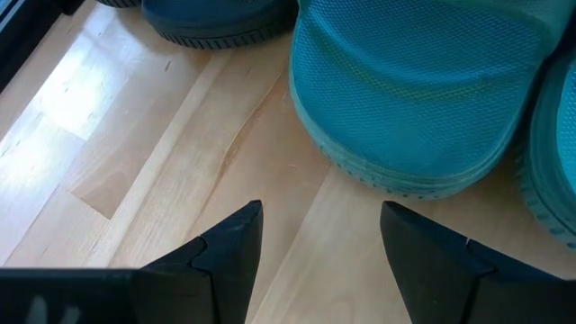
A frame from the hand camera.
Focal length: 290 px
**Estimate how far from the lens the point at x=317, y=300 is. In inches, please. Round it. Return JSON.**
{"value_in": 5}

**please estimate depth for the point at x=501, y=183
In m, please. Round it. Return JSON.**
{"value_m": 0.12}

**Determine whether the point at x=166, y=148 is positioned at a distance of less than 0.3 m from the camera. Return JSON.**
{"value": true}

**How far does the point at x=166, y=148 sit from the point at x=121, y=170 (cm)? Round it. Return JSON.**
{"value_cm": 3}

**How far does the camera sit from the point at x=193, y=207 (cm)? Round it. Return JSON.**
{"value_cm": 14}

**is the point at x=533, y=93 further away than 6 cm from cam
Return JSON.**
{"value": true}

